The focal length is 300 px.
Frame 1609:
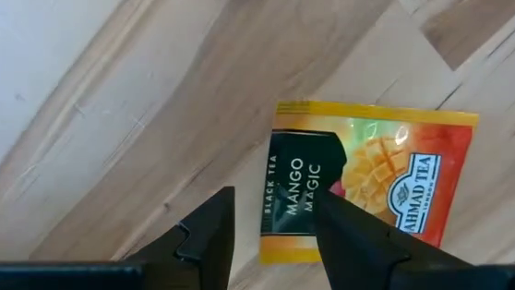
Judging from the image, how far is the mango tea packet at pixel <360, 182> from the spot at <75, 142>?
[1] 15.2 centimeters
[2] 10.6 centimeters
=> 2
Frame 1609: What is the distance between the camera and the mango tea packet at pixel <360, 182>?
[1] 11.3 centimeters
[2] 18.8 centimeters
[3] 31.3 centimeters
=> 1
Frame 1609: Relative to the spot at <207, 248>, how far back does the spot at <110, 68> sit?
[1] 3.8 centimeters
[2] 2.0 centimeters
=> 1
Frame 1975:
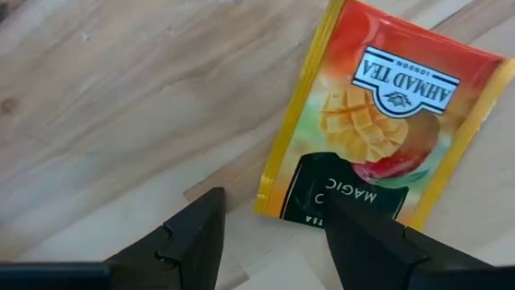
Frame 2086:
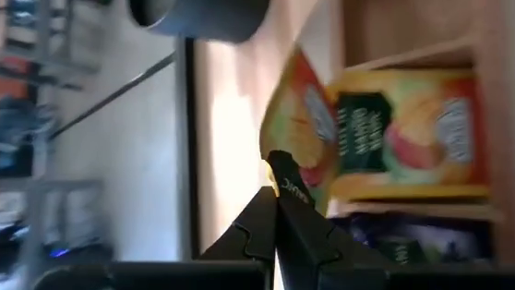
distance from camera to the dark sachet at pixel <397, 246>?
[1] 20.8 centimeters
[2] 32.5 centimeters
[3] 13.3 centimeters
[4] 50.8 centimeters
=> 3
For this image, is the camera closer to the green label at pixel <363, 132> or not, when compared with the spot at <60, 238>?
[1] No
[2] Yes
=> 2
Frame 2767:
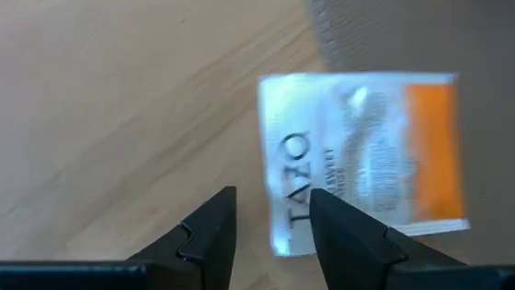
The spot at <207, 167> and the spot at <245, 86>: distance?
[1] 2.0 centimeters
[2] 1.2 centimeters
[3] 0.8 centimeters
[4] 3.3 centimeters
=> 4
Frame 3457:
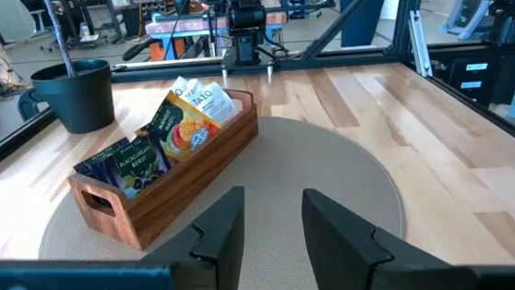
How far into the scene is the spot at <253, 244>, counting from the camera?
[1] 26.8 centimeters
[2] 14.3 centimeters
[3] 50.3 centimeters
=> 1
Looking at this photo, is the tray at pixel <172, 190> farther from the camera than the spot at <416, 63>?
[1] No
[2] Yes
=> 1
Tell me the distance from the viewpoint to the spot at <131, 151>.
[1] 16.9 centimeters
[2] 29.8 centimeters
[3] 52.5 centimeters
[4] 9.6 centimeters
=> 2
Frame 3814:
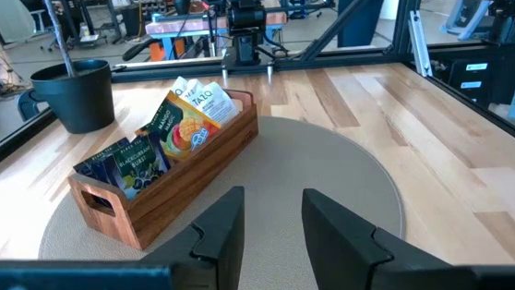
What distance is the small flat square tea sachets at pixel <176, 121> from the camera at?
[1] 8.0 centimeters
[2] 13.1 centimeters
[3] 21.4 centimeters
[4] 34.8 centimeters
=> 4
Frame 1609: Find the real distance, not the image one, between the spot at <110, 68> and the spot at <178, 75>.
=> 2.3 centimeters
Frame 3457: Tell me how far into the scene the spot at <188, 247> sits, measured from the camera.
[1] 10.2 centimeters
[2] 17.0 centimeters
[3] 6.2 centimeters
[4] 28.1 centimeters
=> 3
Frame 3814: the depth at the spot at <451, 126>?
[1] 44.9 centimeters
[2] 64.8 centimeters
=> 1
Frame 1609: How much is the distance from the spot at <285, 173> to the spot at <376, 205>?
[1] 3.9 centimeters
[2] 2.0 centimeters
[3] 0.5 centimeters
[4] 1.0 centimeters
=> 1
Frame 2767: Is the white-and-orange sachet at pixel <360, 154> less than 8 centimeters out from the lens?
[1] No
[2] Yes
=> 1
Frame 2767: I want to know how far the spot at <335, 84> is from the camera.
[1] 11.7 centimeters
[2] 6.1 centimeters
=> 1
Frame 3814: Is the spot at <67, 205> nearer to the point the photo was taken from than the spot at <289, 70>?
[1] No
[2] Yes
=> 2
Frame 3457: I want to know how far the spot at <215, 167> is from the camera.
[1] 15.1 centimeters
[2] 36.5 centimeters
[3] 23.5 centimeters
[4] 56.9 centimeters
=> 2
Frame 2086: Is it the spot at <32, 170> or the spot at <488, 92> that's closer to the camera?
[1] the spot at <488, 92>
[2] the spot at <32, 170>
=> 1
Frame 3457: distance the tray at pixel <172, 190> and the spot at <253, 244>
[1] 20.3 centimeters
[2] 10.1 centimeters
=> 2
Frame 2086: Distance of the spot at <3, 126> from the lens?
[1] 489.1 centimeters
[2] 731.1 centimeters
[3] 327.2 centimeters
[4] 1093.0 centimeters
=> 3
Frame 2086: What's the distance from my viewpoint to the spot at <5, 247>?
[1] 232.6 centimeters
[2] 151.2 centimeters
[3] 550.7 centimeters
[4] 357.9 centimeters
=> 1
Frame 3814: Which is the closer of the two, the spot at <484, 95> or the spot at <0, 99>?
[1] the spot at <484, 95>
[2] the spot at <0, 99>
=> 1
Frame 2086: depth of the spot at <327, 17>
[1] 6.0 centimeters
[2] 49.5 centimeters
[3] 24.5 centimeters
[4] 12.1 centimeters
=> 3
